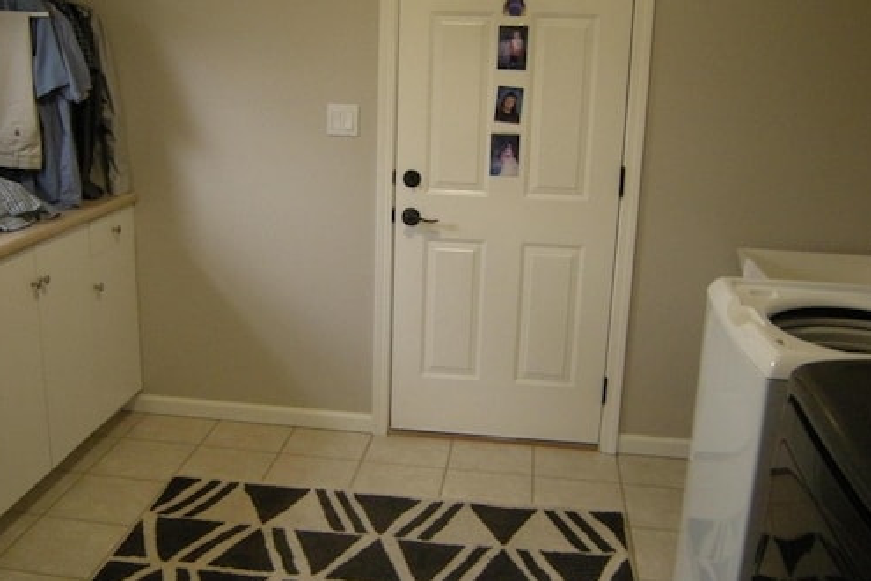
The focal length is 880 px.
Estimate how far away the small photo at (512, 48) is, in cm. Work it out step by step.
Opposite edges: (512, 26), (512, 70)
Actual size ≈ 15.3 cm
Size in the image = 70 - 26 = 44 px
Depth = focal length * actual size / size in the image = 880 * 15.3 / 44 = 306.0 cm
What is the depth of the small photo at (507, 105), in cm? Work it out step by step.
Opposite edges: (510, 86), (506, 123)
Actual size ≈ 13.0 cm
Size in the image = sqrt((510 - 506)^2 + (123 - 86)^2) = 37 px
Depth = focal length * actual size / size in the image = 880 * 13.0 / 37 = 309.2 cm
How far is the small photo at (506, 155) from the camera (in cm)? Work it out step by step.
Opposite edges: (504, 133), (504, 176)
Actual size ≈ 15.2 cm
Size in the image = 176 - 133 = 43 px
Depth = focal length * actual size / size in the image = 880 * 15.2 / 43 = 311.1 cm
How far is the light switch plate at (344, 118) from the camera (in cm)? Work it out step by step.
Opposite edges: (342, 103), (342, 136)
Actual size ≈ 12.0 cm
Size in the image = 136 - 103 = 33 px
Depth = focal length * actual size / size in the image = 880 * 12.0 / 33 = 320.0 cm
